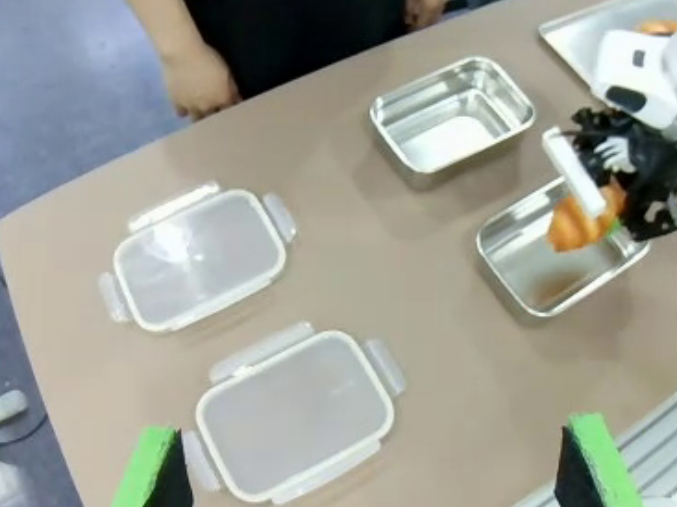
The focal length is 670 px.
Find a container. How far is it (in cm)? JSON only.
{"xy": [295, 409], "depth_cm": 67.8}
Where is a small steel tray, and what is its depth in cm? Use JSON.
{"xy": [542, 280], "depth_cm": 74.7}
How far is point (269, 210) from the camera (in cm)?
78.5
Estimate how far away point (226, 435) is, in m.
0.664
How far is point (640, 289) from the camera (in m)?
0.749
